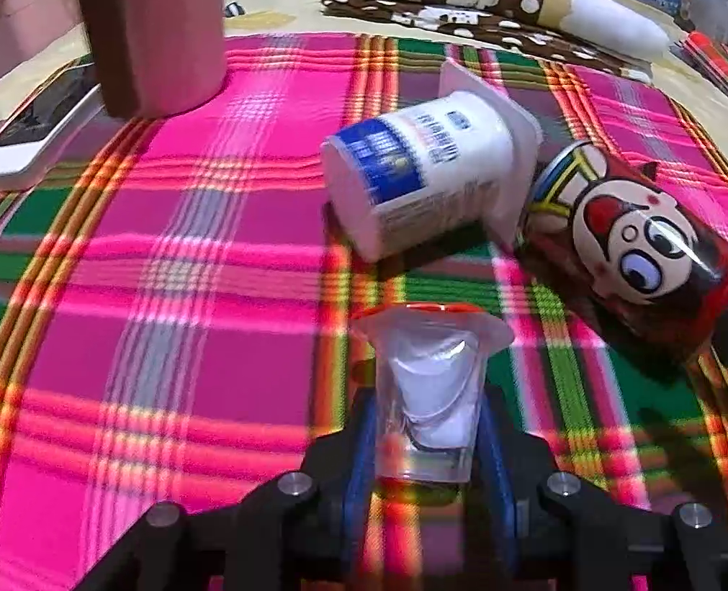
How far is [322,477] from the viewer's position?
3.37 inches

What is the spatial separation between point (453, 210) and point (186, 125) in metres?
0.170

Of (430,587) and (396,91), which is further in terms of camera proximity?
(396,91)

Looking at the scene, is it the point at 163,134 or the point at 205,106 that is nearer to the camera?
the point at 163,134

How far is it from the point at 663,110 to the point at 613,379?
11.20 inches

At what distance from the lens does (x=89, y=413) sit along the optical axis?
12.5cm

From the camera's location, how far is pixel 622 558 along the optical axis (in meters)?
0.053

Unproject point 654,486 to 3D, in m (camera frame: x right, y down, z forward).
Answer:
(0.093, 0.065, 0.113)

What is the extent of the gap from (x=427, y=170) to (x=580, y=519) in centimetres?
11.0

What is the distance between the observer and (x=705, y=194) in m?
0.217

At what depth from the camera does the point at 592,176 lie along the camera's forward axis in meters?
0.136

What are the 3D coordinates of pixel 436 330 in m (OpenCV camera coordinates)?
(0.019, 0.009, 0.113)

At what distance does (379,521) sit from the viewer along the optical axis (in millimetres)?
111

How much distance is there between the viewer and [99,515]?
106mm

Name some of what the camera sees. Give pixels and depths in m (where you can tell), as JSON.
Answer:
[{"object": "plaid cloth", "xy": [109, 294], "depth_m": 0.155}, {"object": "pink mug", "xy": [160, 6], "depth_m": 0.176}, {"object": "phone", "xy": [30, 135]}, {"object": "white yogurt tub", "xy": [426, 171], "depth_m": 0.137}, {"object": "small clear plastic cup", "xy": [430, 387]}]

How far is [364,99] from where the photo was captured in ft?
0.810

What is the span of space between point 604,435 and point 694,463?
0.130 ft

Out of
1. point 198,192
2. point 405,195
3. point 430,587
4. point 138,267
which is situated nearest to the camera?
point 430,587
